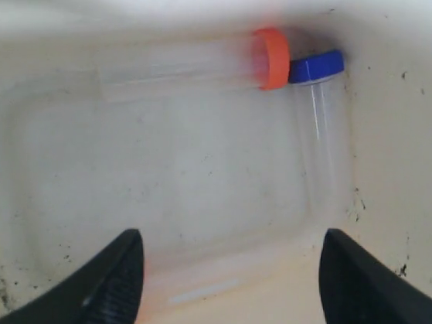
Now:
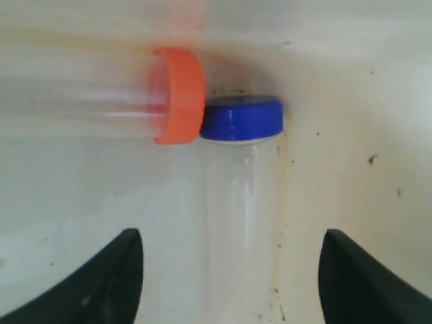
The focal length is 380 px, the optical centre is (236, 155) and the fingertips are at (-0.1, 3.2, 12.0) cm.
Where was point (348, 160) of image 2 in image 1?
[391, 81]
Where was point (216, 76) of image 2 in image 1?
[296, 44]
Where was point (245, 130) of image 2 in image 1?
[317, 72]
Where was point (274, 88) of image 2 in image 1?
[336, 43]
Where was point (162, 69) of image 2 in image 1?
[260, 43]
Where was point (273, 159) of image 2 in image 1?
[341, 94]
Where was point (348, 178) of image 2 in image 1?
[393, 93]
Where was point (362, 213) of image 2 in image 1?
[404, 114]
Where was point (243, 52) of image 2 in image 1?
[312, 23]
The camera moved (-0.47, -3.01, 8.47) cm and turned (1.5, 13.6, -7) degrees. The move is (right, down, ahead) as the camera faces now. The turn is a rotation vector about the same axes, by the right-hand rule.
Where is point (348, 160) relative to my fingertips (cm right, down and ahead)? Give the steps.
Match in image 1: (391, 81)
Lens distortion: small
With the camera's turn undone = (391, 81) rotated by (-1.5, -13.6, 7) degrees = (300, 109)
Disparity in y = 109 − 160 = -51 px
Pixels from centre = 109 − 155 = -46 px
Depth = (focal length × move down − pixels from centre × move ahead) ÷ disparity = (380 × (-3.01) − (-46) × 8.47) ÷ (-51) = (-1143.8 − (-389.62)) ÷ (-51) = -754.18 ÷ (-51) = 14.8 cm
Right of the camera = (x − centre x) × depth ÷ focal length = (348 − 236) × 14.8 ÷ 380 = 4.4 cm
Down from the camera = (y − centre y) × depth ÷ focal length = (160 − 155) × 14.8 ÷ 380 = 0.2 cm
Offset = (right, down, depth) − fingertips = (4.4, 0.2, 14.8) − (-0.1, 3.2, 12.0) = (4.5, -3.0, 2.8) cm
Between the fingers? no
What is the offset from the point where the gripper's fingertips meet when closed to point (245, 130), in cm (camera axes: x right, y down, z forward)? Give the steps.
Match in image 1: (317, 72)
Lens distortion: small
With the camera's turn undone = (317, 72) rotated by (-1.5, -13.6, 7) degrees = (234, 89)
Disparity in y = 89 − 130 = -41 px
Pixels from centre = 89 − 155 = -66 px
Depth = (focal length × move down − pixels from centre × move ahead) ÷ disparity = (380 × (-3.01) − (-66) × 8.47) ÷ (-41) = (-1143.8 − (-559.02)) ÷ (-41) = -584.78 ÷ (-41) = 14.3 cm
Right of the camera = (x − centre x) × depth ÷ focal length = (245 − 236) × 14.3 ÷ 380 = 0.3 cm
Down from the camera = (y − centre y) × depth ÷ focal length = (130 − 155) × 14.3 ÷ 380 = -0.9 cm
Offset = (right, down, depth) − fingertips = (0.3, -0.9, 14.3) − (-0.1, 3.2, 12.0) = (0.4, -4.1, 2.3) cm
Between the fingers? no
